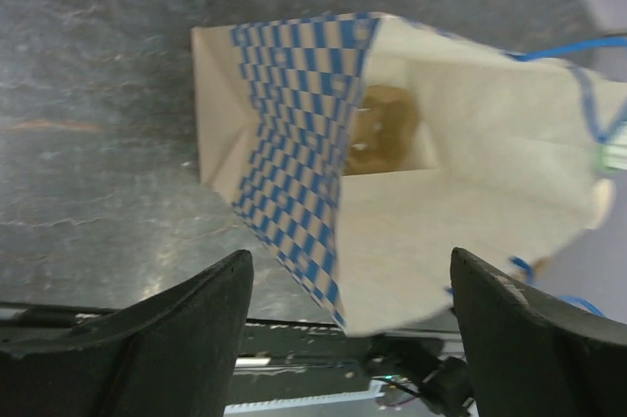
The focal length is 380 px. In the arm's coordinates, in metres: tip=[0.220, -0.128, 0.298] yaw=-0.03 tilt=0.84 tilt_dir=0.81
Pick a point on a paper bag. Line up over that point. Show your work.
Paper bag: at (487, 193)
Spot straight below the gripper: (175, 161)
Error right in the picture ≈ 0.264 m
Error up in the picture ≈ -0.038 m
Picture right, in the arm's axes = (cos(yaw), sin(yaw)) = (cos(-0.03), sin(-0.03)) = (1.000, -0.030)
Picture up, in the arm's axes = (-sin(yaw), cos(yaw)) = (0.030, 1.000)
Move = error right × picture right + error up × picture up = 0.264 × (1.000, -0.030) + (-0.038) × (0.030, 1.000) = (0.263, -0.046) m
Target = tip + move = (0.220, -0.128) + (0.263, -0.046) = (0.483, -0.174) m
Length of the move = √(0.263² + (-0.046)²) = 0.267 m
Lined up already (within 0.02 m)? 0.267 ≥ 0.02, so no
